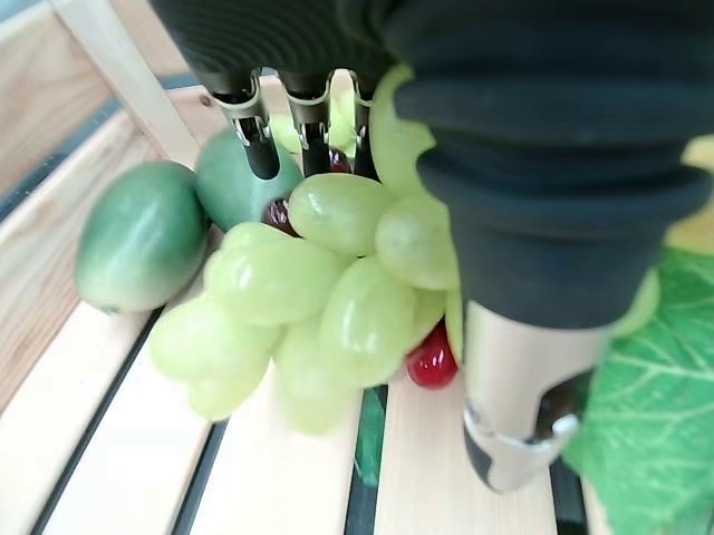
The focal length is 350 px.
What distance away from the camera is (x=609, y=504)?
84 mm

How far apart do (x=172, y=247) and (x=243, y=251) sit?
9.9 centimetres

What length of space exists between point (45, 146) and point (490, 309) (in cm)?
29.2

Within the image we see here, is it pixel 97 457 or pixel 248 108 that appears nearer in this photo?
pixel 248 108

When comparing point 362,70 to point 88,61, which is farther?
point 88,61

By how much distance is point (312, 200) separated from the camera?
10.4 cm

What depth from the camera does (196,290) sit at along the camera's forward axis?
0.653 ft

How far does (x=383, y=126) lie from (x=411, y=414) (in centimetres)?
10.1

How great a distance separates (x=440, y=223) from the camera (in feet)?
0.292

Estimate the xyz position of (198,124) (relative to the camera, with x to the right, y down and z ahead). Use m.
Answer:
(-0.135, -0.133, 0.286)

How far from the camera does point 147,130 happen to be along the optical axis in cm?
28.1

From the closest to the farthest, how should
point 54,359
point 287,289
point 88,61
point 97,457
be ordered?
1. point 287,289
2. point 97,457
3. point 54,359
4. point 88,61

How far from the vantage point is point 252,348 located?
0.110 m

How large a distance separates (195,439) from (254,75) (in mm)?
137

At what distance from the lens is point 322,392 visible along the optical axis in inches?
4.23

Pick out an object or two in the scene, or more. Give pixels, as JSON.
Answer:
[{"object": "green grapes", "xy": [311, 279]}]

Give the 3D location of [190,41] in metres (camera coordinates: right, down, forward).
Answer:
(-0.037, -0.053, 0.075)

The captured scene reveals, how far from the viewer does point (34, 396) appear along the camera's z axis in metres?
0.169
